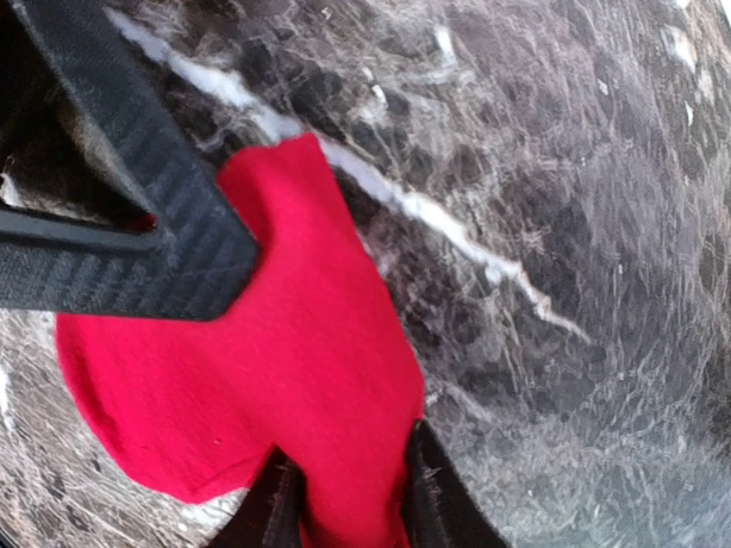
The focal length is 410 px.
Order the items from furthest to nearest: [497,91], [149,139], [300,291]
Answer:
[497,91]
[300,291]
[149,139]

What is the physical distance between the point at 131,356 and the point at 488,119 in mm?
106

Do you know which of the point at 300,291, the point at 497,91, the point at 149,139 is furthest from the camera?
the point at 497,91

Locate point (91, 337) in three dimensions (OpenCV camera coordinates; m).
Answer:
(-0.072, 0.017, 0.089)

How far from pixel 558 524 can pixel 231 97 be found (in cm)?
16.6

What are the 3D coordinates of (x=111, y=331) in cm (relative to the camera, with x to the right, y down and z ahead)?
(-6.3, 1.5, 8.8)

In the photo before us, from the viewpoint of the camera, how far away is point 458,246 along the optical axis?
3.81 inches

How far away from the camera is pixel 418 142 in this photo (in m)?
0.092

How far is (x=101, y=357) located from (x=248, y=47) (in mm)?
88

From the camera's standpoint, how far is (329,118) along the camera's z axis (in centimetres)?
9.1

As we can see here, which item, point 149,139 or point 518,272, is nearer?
point 149,139

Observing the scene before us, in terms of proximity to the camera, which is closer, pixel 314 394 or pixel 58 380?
pixel 314 394

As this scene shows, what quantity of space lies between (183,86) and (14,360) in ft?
0.339

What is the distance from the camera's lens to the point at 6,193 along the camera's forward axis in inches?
3.51

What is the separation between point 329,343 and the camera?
7.0 centimetres

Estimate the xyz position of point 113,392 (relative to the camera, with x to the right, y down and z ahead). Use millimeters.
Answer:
(-66, 32, 91)

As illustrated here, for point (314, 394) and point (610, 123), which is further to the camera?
point (610, 123)

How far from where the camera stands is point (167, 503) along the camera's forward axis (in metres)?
0.107

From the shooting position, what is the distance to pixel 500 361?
102 mm

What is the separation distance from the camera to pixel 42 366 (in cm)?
9.8

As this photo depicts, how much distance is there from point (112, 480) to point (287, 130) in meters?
0.122

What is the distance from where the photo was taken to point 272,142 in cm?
9.1

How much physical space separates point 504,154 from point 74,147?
4.49 inches
